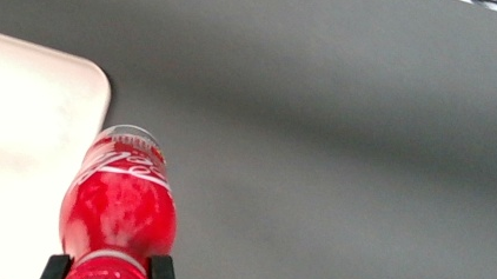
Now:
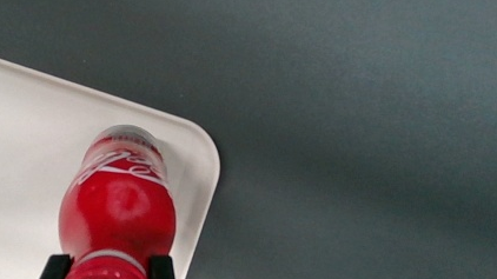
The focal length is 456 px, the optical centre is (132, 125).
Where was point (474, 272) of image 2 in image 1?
[283, 165]
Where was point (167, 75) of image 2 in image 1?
[78, 39]
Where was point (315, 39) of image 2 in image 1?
[176, 13]
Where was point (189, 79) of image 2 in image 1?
[92, 41]
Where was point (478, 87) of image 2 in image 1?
[286, 43]
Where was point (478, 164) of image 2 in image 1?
[286, 94]
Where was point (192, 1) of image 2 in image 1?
out of view
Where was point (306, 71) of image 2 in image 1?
[170, 34]
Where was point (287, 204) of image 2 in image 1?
[159, 122]
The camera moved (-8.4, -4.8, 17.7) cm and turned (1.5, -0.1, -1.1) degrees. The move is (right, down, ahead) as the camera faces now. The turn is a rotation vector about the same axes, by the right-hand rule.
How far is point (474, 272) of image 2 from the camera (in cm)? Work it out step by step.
Same point in image 1: (283, 165)
Lens distortion: small
With the camera's turn undone = (283, 165) rotated by (-1.5, 0.1, 1.1) degrees = (283, 180)
Disparity in x = 283 - 474 = -191 px
Pixels from centre = 283 - 132 = 151 px
Depth = (focal length * move right - pixels from centre * move ahead) / disparity = (456 * (-8.4) - 151 * 17.7) / (-191) = (-3830.4 - 2672.7) / (-191) = -6503.1 / (-191) = 34.0 cm
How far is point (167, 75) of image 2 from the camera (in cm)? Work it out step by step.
Same point in image 1: (78, 39)
Lens distortion: small
With the camera's turn undone = (78, 39) rotated by (-1.5, 0.1, 1.1) degrees = (81, 50)
Disparity in x = 81 - 167 = -86 px
Pixels from centre = 81 - 132 = -51 px
Depth = (focal length * move right - pixels from centre * move ahead) / disparity = (456 * (-8.4) - (-51) * 17.7) / (-86) = (-3830.4 - (-902.7)) / (-86) = -2927.7 / (-86) = 34.0 cm
